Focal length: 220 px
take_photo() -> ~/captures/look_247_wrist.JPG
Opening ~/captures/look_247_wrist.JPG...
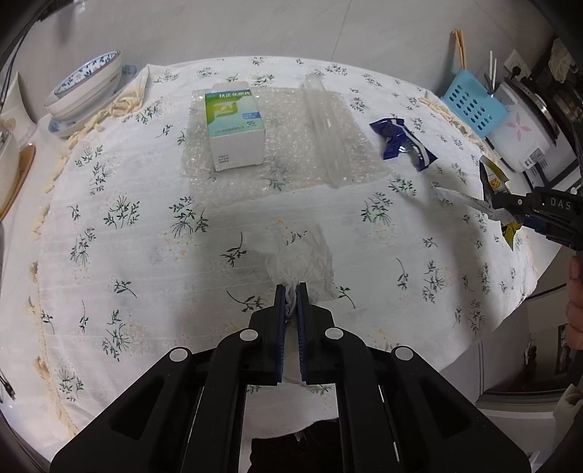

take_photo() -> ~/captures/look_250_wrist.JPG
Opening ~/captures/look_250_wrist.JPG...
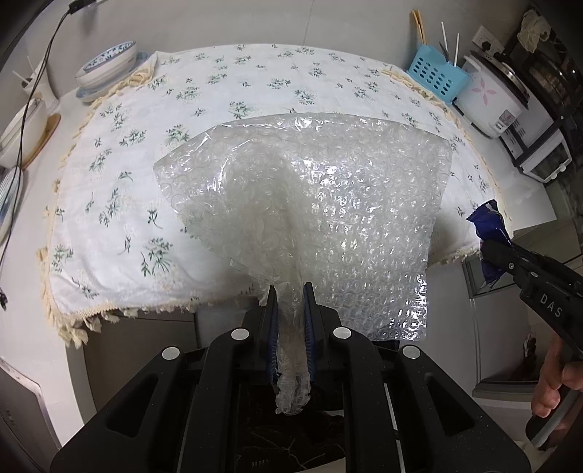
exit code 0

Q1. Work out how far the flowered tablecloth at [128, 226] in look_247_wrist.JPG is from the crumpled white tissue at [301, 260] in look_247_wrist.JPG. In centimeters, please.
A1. 16.9 centimeters

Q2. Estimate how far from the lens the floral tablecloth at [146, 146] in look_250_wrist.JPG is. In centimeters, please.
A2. 24.4 centimeters

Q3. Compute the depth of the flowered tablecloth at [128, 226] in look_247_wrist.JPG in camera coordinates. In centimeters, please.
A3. 17.8 centimeters

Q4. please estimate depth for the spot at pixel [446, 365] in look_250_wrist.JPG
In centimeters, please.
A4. 100.0 centimeters

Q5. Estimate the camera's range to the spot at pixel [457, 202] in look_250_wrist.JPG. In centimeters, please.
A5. 29.0 centimeters

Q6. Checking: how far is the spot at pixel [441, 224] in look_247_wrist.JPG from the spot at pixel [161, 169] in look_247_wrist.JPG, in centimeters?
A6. 33.9 centimeters

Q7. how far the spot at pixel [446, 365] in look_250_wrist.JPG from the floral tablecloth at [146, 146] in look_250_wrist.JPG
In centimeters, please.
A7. 169.3 centimeters

